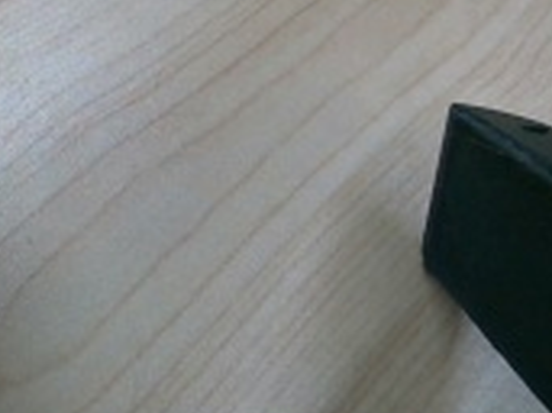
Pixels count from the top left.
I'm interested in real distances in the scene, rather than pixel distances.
Q1. The spot at 250,392 and the spot at 250,143: distance? Reply in plain English.
A1. Straight-line distance, the spot at 250,392 to the spot at 250,143: 4.1 cm.

Q2. The spot at 450,379 and the spot at 514,59: distance? Reply in plain English.
A2. Straight-line distance, the spot at 450,379 to the spot at 514,59: 6.0 cm.

Q3. The spot at 469,98 and the spot at 298,20: distance? Reply in plain English.
A3. Straight-line distance, the spot at 469,98 to the spot at 298,20: 3.3 cm.

Q4. At what distance from the camera does the spot at 250,143 appear? Use a full sentence.
A4. The spot at 250,143 lies at roughly 12.1 cm from the camera.

Q5. please estimate depth for the spot at 298,20
Use a full sentence.
A5. The spot at 298,20 appears at a camera distance of 13.1 cm.

Q6. Given the spot at 469,98 and the spot at 250,392, return the one closer to the camera. Use a full sentence.
A6. Comparing the spot at 469,98 with the spot at 250,392, the nearer to the camera is the spot at 250,392.

Q7. From the camera's point of view, how much farther is the spot at 514,59 than the spot at 450,379? Use a full sentence.
A7. With the spot at 450,379 set to zero depth, the spot at 514,59 sits at 2.3 cm.

